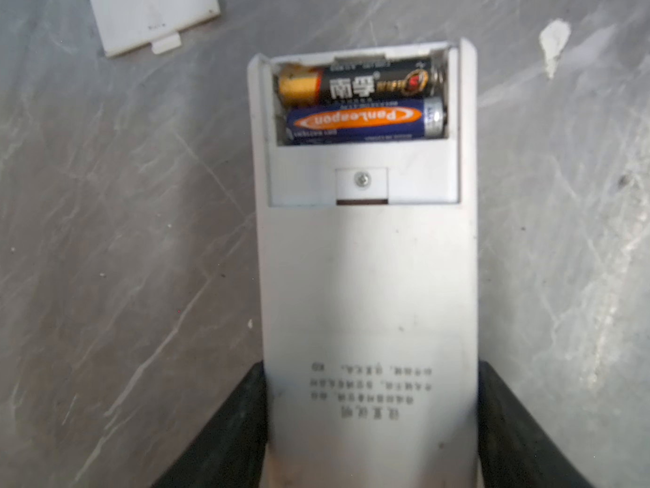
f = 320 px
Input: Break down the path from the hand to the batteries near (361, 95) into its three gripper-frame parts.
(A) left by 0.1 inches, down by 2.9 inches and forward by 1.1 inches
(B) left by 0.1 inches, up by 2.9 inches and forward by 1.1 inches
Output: B
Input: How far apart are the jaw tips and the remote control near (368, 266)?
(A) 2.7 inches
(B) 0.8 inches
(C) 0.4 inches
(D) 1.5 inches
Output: D
